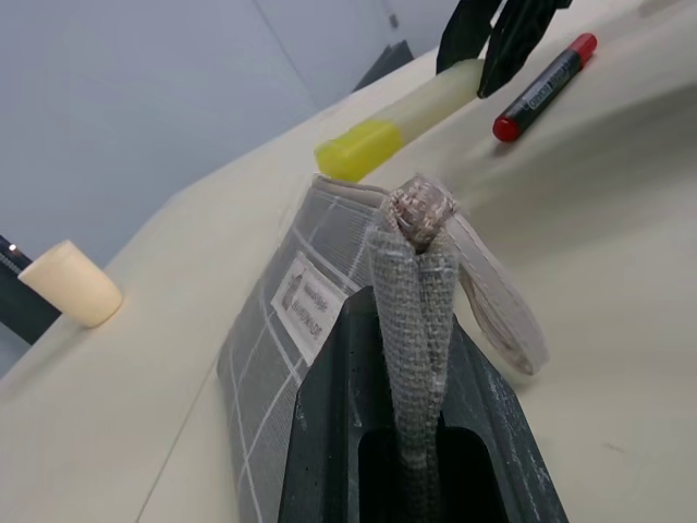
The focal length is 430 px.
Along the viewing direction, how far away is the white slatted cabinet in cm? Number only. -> not found
What's the depth to the red marker in cm? Number only. -> 28.5
distance from camera to pixel 125,315 in cm? Number only. -> 44.2
I'm trying to figure out if pixel 484,132 or the white label at 309,295 is closer to the camera. Which? -> white label at 309,295
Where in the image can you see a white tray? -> not in frame
